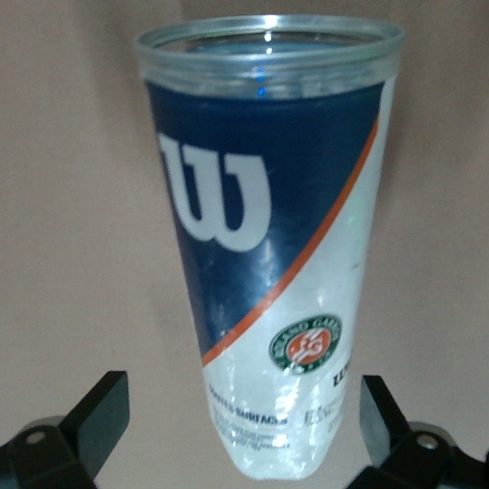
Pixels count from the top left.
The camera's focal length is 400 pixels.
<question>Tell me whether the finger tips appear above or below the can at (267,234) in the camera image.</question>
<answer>The finger tips appear below the can at (267,234) in the camera image.</answer>
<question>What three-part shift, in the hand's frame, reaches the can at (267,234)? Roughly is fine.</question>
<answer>Looks like 0 inches to the right, 3 inches up and 2 inches back.</answer>
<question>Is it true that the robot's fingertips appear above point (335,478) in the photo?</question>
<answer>Yes.</answer>
